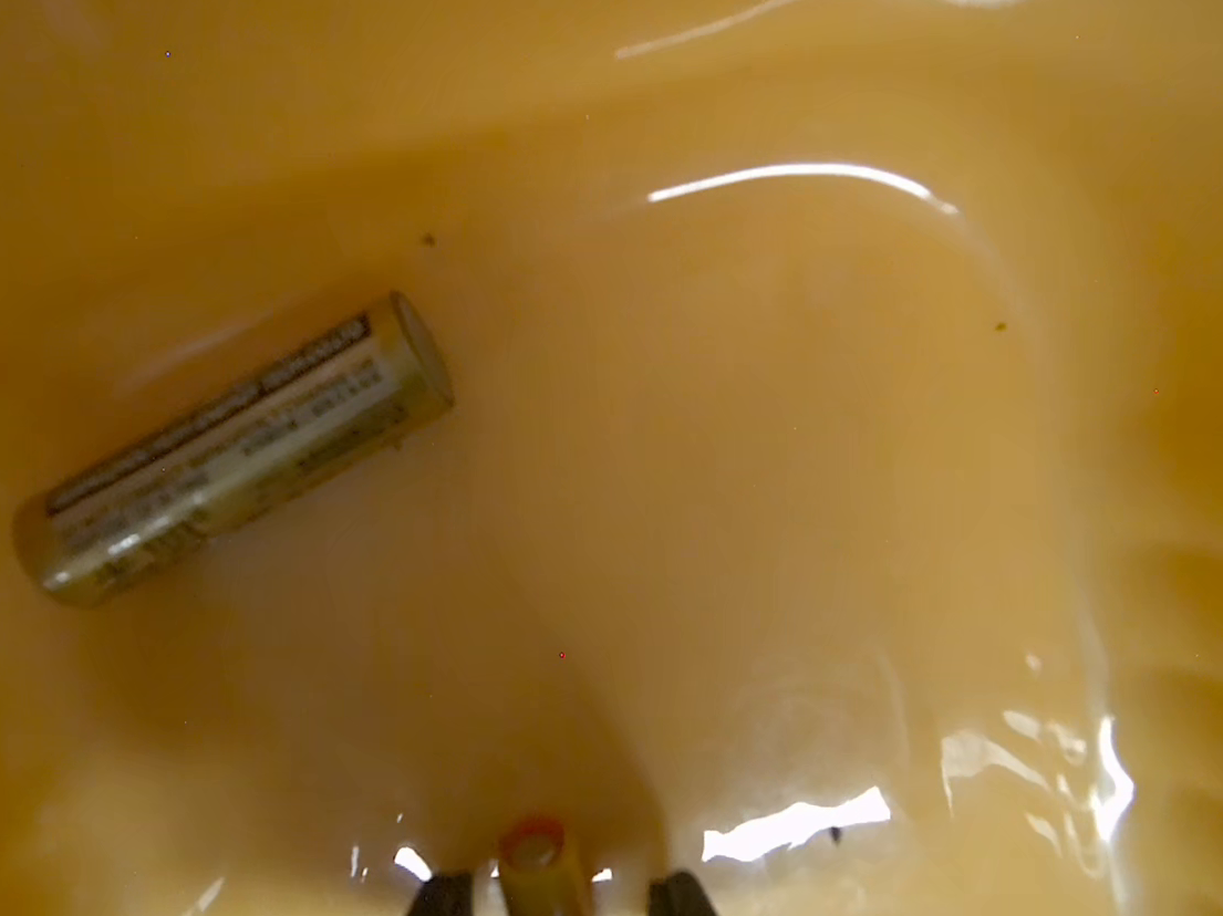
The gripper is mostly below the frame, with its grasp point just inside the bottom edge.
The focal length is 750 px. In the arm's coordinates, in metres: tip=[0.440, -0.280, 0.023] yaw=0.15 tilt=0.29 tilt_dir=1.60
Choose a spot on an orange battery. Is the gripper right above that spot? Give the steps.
Orange battery: pixel (541, 866)
Going straight down, the gripper lands at: (565, 904)
Gap right in the picture ≈ -0.003 m
Gap up in the picture ≈ 0.006 m
Picture right, in the arm's axes = (cos(yaw), sin(yaw)) = (cos(0.15), sin(0.15)) = (0.989, 0.149)
Picture up, in the arm's axes = (-sin(yaw), cos(yaw)) = (-0.149, 0.989)
Move = gap right · picture right + gap up · picture up = -0.003 · (0.989, 0.149) + 0.006 · (-0.149, 0.989) = (-0.004, 0.005) m
New position = tip + move = (0.440, -0.280) + (-0.004, 0.005) = (0.436, -0.275) m
Length of the move = √((-0.004)² + 0.005²) = 0.006 m
Lined up (within 0.02 m)? 0.006 < 0.02, so yes
